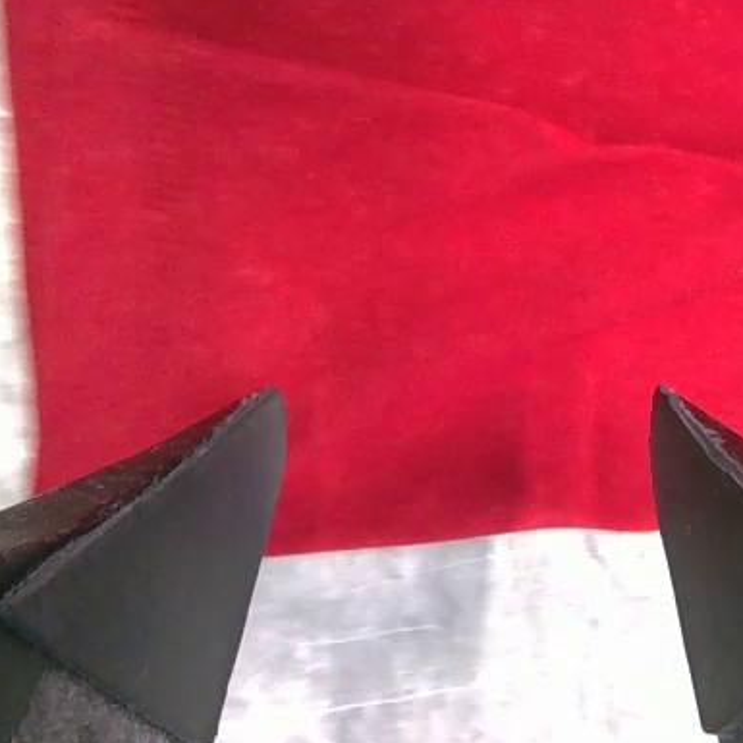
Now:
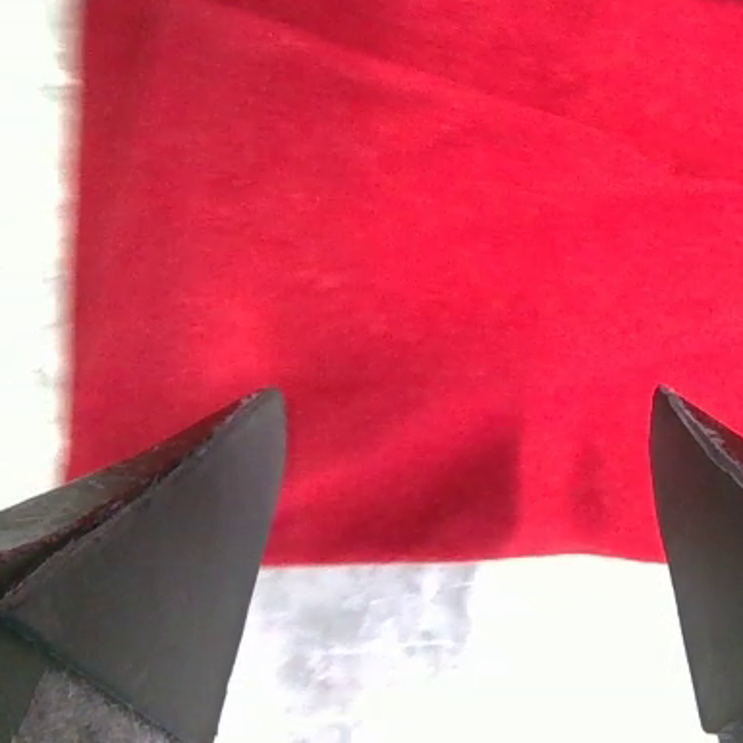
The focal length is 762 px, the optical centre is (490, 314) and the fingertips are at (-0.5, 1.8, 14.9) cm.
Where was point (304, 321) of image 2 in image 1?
[250, 319]
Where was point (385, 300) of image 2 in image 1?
[325, 292]
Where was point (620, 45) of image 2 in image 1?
[529, 24]
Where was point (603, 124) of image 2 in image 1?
[520, 102]
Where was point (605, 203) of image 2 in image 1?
[530, 179]
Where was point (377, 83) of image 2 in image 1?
[287, 84]
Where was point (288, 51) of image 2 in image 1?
[197, 62]
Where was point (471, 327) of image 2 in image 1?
[413, 312]
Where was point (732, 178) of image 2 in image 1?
[655, 143]
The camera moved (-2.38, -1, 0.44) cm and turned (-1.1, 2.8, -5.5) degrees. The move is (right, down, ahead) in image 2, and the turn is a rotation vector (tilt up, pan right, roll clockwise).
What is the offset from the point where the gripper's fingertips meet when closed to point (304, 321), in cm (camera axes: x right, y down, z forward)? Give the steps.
Same point in image 1: (250, 319)
Lens distortion: small
With the camera's turn undone = (250, 319) rotated by (1.1, -2.8, 5.5) degrees = (210, 279)
Disparity in x = 210 − 304 = -94 px
Pixels from centre = 210 − 490 = -280 px
Depth = (focal length × move right − pixels from centre × move ahead) / disparity = (762 × (-2.38) − (-280) × 0.44) / (-94) = (-1813.56 − (-123.2)) / (-94) = -1690.36 / (-94) = 18.0 cm
Right of the camera = (x − centre x) × depth / focal length = (304 − 490) × 18.0 / 762 = -4.4 cm
Down from the camera = (y − centre y) × depth / focal length = (321 − 314) × 18.0 / 762 = 0.2 cm
Offset = (right, down, depth) − fingertips = (-4.4, 0.2, 18.0) − (-0.5, 1.8, 14.9) = (-3.9, -1.6, 3.1) cm
Between the fingers? no
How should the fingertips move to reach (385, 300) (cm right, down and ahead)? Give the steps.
Same point in image 1: (325, 292)
Lens distortion: small
With the camera's turn undone = (325, 292) rotated by (1.1, -2.8, 5.5) degrees = (289, 259)
Disparity in x = 289 − 385 = -96 px
Pixels from centre = 289 − 490 = -201 px
Depth = (focal length × move right − pixels from centre × move ahead) / disparity = (762 × (-2.38) − (-201) × 0.44) / (-96) = (-1813.56 − (-88.44)) / (-96) = -1725.12 / (-96) = 18.0 cm
Right of the camera = (x − centre x) × depth / focal length = (385 − 490) × 18.0 / 762 = -2.5 cm
Down from the camera = (y − centre y) × depth / focal length = (300 − 314) × 18.0 / 762 = -0.3 cm
Offset = (right, down, depth) − fingertips = (-2.5, -0.3, 18.0) − (-0.5, 1.8, 14.9) = (-2.0, -2.1, 3.1) cm
Between the fingers? no
